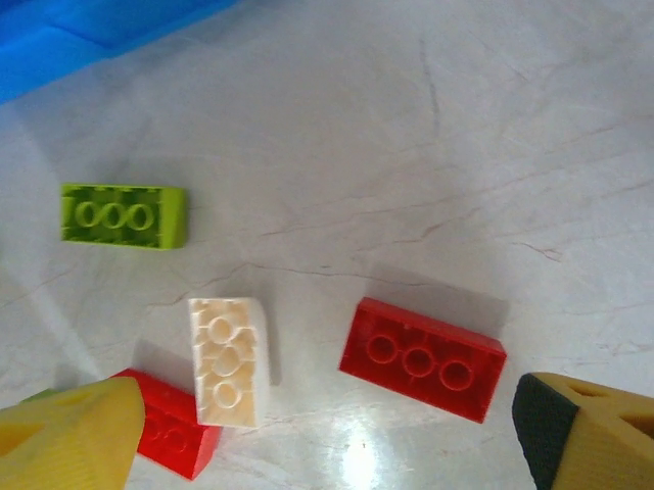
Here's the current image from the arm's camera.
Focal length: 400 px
If the camera image were accidentally flipped horizontally twice, which side of the gripper would the pale brick located at <232, 359> be on, right or left? Answer: Left
Does a band rising from the image's bottom edge touch the lime brick located at <123, 215> before it touches the long red brick located at <422, 359>? Answer: No
Ranking the objects by how close they appear to the image's bottom edge, closest first, does the lime brick located at <123, 215> rank above the pale brick located at <232, 359>? Answer: No
If a finger tracing straight across the picture must touch the lime brick located at <123, 215> before the pale brick located at <232, 359>, does it start from the right or left? Answer: Left
